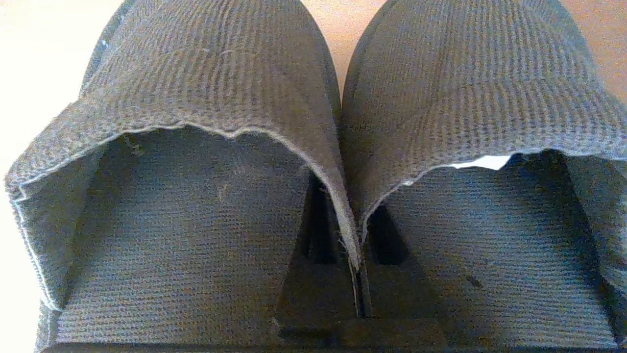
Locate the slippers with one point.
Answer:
(205, 88)

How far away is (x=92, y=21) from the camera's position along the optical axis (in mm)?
231

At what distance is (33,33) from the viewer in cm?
22.7

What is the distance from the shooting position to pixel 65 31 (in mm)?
227
